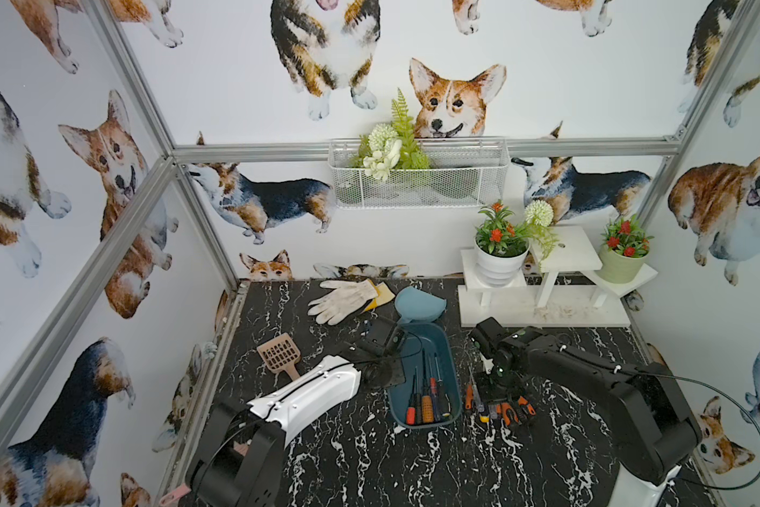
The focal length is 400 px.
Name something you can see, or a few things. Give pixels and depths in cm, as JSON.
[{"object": "white potted red flowers", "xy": [500, 245], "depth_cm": 88.9}, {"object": "green potted red flowers", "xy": [626, 245], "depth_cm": 93.3}, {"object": "yellow cloth", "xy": [384, 295], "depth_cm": 118.9}, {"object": "green white artificial plant", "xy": [385, 148], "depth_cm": 81.2}, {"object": "white work glove", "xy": [344, 298], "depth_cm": 117.0}, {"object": "blue plastic dustpan scoop", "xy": [412, 305], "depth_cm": 117.8}]
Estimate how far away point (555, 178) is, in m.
1.038
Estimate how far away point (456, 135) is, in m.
0.943
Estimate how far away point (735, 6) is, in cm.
76.4
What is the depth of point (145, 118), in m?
0.858
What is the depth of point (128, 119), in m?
0.820
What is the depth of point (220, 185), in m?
1.020
